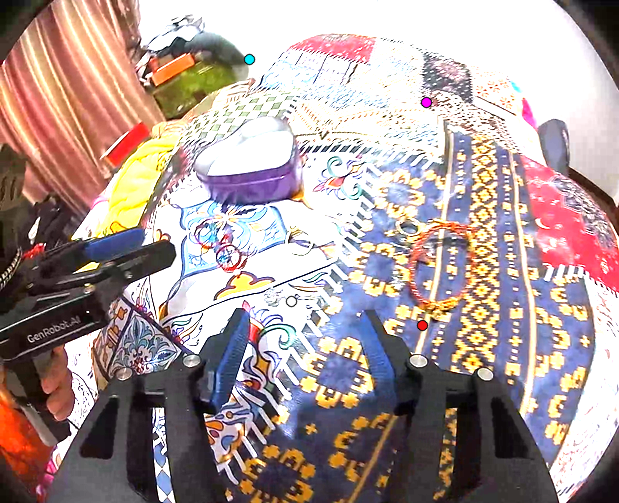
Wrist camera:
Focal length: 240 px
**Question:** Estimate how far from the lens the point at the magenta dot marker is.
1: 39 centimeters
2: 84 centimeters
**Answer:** 1

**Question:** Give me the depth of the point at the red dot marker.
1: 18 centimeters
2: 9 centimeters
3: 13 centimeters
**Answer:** 3

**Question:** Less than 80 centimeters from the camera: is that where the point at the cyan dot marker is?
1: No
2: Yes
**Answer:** 1

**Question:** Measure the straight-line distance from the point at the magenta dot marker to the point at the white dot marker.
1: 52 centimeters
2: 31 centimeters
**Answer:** 1

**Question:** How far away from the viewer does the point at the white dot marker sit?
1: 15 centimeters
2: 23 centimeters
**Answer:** 1

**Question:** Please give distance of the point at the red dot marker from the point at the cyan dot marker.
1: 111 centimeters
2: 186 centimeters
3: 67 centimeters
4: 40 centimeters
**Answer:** 2

